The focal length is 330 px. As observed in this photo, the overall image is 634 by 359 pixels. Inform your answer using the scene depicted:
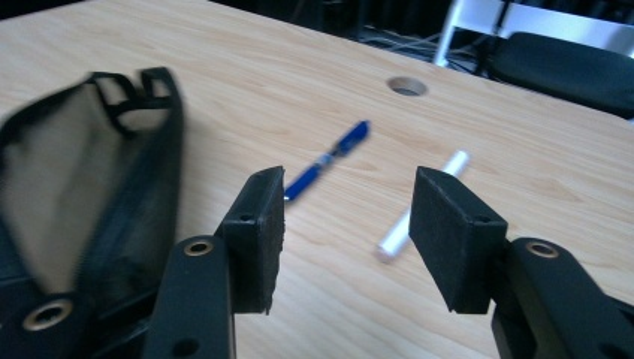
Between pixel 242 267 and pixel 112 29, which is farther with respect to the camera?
pixel 112 29

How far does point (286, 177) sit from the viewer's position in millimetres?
272

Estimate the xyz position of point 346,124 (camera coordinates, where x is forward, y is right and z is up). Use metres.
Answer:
(0.333, 0.030, 0.055)

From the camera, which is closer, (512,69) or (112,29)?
(112,29)

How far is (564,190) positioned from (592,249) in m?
0.062

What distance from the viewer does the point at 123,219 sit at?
0.494 feet

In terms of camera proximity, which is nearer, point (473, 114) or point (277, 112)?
point (277, 112)

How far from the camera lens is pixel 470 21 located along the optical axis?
165.0 cm

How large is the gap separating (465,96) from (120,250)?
0.388 m

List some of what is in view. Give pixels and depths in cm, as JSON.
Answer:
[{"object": "white pen", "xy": [398, 238], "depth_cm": 22.2}, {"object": "pouch", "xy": [81, 202], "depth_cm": 23.9}, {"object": "blue pen", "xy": [329, 159], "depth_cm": 27.8}]

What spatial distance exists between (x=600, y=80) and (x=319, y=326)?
3.482ft

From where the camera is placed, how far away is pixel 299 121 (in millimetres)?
332

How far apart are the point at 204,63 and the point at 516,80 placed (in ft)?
2.712

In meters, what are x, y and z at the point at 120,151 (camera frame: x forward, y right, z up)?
(0.282, -0.171, 0.024)

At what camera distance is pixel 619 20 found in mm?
1502

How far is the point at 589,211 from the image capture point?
0.874ft

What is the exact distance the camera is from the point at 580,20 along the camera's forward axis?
1.482m

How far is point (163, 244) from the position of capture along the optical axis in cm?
17.1
